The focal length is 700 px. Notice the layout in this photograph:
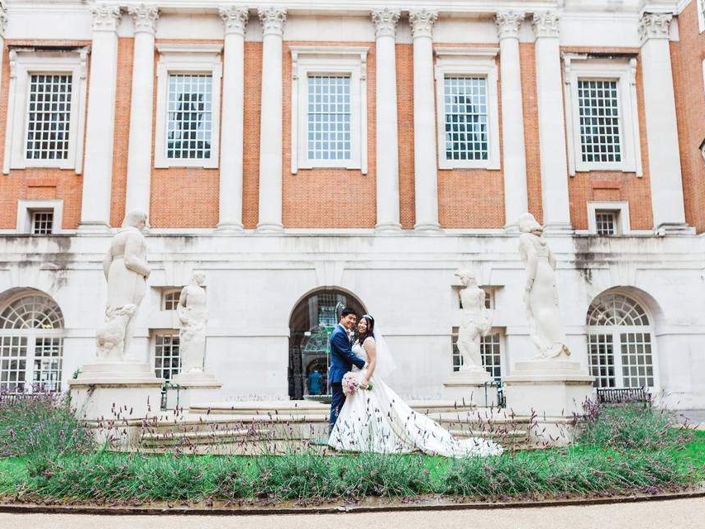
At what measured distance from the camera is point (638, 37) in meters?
28.3

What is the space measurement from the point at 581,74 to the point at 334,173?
35.5 feet

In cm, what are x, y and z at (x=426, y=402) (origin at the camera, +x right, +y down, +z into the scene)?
(167, 315, 1594)

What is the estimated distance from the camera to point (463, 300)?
712 inches

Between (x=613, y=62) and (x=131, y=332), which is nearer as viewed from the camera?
(x=131, y=332)

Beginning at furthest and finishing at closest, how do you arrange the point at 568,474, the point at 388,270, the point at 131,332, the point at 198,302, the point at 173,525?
1. the point at 388,270
2. the point at 198,302
3. the point at 131,332
4. the point at 568,474
5. the point at 173,525

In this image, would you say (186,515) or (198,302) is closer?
(186,515)

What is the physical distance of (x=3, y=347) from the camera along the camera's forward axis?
24.7 meters

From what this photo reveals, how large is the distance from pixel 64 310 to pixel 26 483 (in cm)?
1777

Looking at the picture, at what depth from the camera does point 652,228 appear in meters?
27.2

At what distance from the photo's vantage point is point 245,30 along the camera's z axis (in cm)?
2720

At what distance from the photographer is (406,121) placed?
27068mm

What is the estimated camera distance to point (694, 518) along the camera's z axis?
6662 millimetres

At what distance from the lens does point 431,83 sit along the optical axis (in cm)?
2683

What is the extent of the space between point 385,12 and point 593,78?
876cm

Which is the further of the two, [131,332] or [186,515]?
[131,332]

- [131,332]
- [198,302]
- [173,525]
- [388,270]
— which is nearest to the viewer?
[173,525]

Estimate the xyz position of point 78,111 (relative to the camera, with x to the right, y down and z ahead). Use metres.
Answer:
(-10.53, -5.87, 26.76)

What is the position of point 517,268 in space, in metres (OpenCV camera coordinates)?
(5.93, 0.13, 25.21)

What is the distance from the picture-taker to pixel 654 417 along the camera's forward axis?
11.8m

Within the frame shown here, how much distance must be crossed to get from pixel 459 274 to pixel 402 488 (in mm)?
10374

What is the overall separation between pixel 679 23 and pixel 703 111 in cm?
426

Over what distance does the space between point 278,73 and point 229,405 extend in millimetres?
15323
